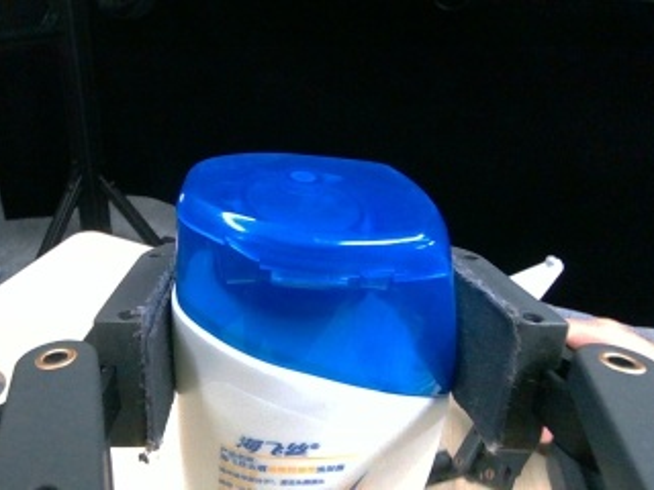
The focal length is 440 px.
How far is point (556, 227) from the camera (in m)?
0.998
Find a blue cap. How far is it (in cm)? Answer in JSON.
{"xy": [317, 280], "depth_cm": 6.8}
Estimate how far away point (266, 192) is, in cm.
8.1
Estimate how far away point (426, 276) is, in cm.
7.2
